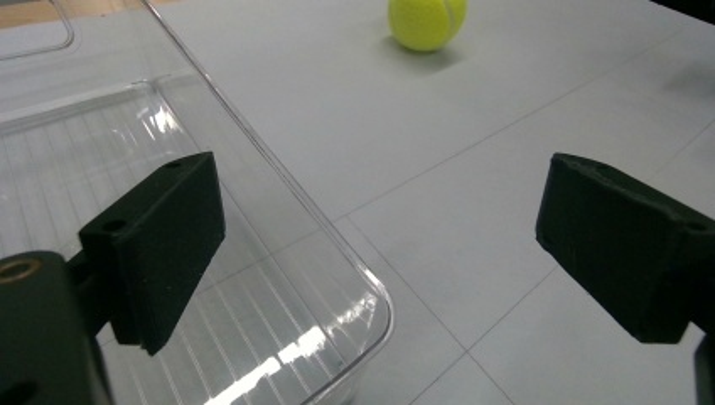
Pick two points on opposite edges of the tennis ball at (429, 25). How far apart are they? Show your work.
Real size ≈ 5.9 cm
Endpoints: (390, 25), (461, 25)
Apparent size = 461 - 390 = 71 px
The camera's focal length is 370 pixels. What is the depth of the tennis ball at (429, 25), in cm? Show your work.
Depth = focal length × real size / apparent size = 370 × 5.9 / 71 = 30.7 cm
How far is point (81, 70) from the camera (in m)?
0.26
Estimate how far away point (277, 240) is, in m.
0.18
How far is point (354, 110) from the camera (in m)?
0.26
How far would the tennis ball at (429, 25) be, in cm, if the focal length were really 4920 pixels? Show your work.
Depth = focal length × real size / apparent size = 4920 × 5.9 / 71 = 408.8 cm
